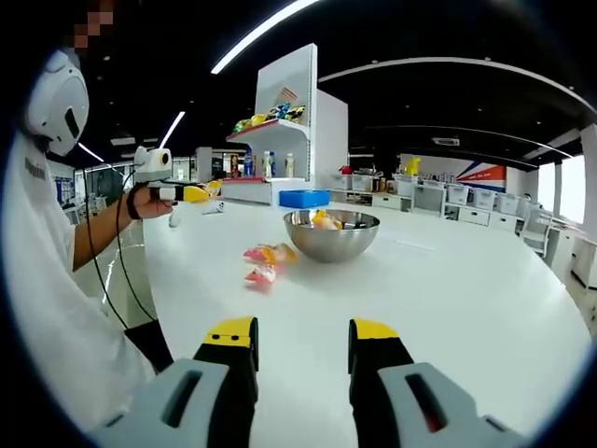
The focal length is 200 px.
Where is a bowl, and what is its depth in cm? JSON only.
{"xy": [331, 233], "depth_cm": 31.6}
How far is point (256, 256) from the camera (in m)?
0.386
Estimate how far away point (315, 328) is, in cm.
21.3
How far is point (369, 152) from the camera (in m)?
6.632
